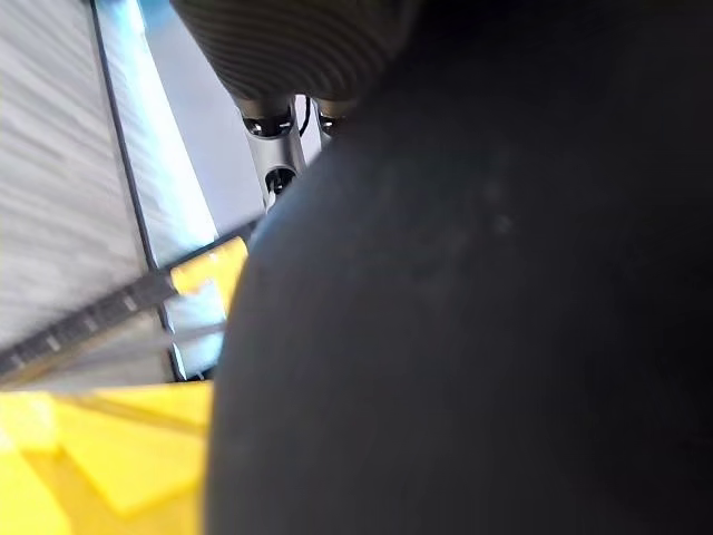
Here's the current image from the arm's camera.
Estimate the distance between the camera and the surface at (46, 203).
[1] 163.3 centimetres [2] 80.7 centimetres [3] 39.9 centimetres
[2] 80.7 centimetres

From where this photo was taken, how far away is the surface at (238, 323)?
[1] 12.7 centimetres [2] 6.3 centimetres [3] 3.1 centimetres
[2] 6.3 centimetres

Estimate depth: the surface at (340, 89).
[1] 26.0 centimetres [2] 4.3 centimetres [3] 7.8 centimetres [4] 14.2 centimetres
[3] 7.8 centimetres

I need to know: is the surface at (304, 247) over 8.7 centimetres from the camera?
[1] No [2] Yes
[1] No

